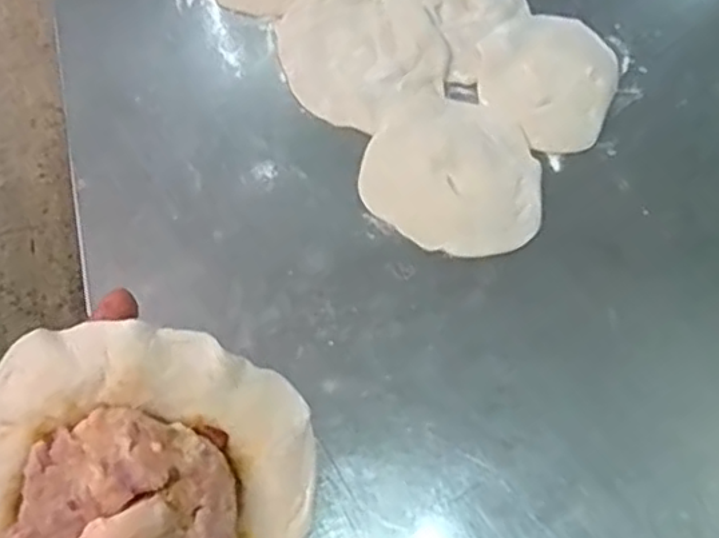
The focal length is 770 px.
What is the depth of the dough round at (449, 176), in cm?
65.8
